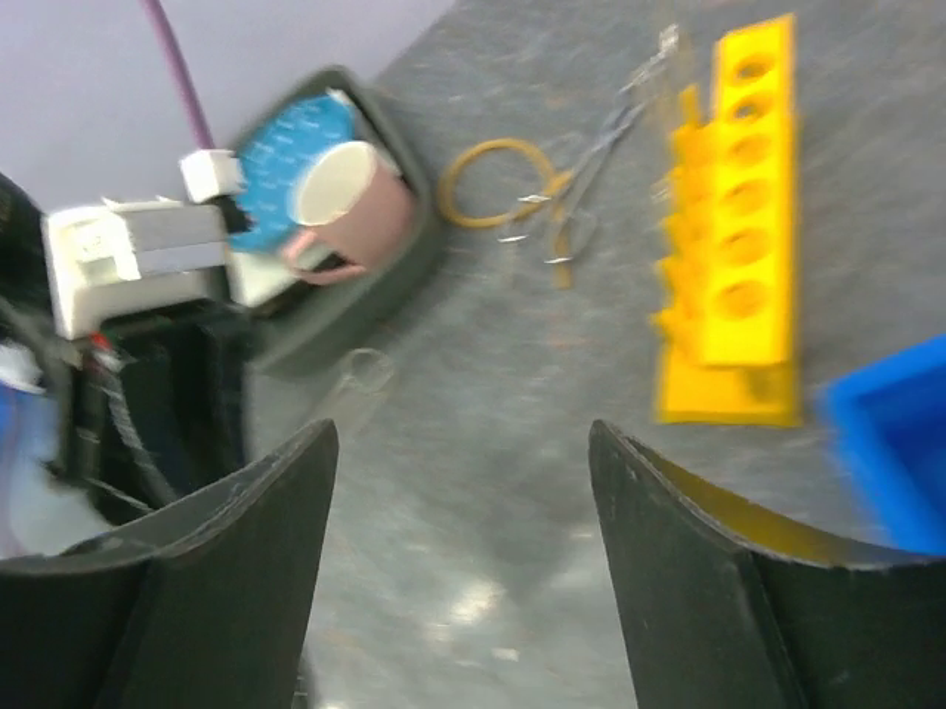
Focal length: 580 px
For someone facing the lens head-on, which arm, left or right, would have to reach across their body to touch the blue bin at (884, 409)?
right
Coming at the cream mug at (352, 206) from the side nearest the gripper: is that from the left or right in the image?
right
